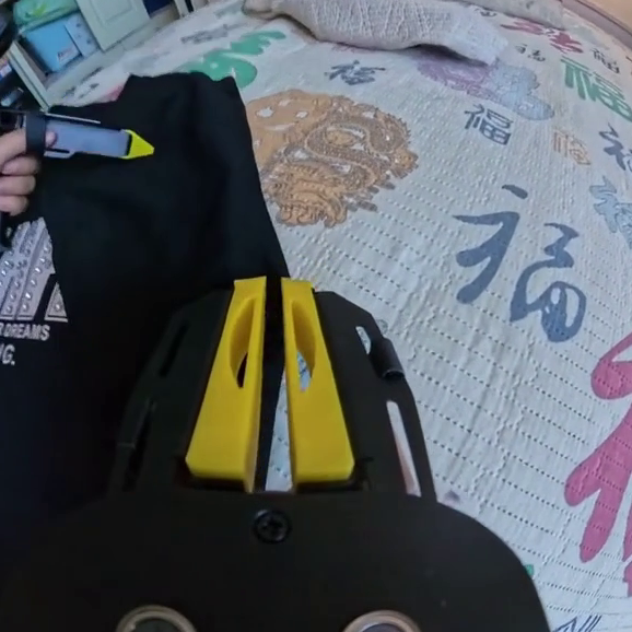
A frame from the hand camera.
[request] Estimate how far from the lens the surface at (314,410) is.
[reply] about 0.073 meters
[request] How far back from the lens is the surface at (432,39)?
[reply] about 0.280 meters
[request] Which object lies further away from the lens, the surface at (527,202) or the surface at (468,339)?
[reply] the surface at (527,202)
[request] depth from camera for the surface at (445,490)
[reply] about 0.147 meters
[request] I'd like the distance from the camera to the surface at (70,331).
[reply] about 0.188 meters
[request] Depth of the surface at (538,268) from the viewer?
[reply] about 0.191 meters
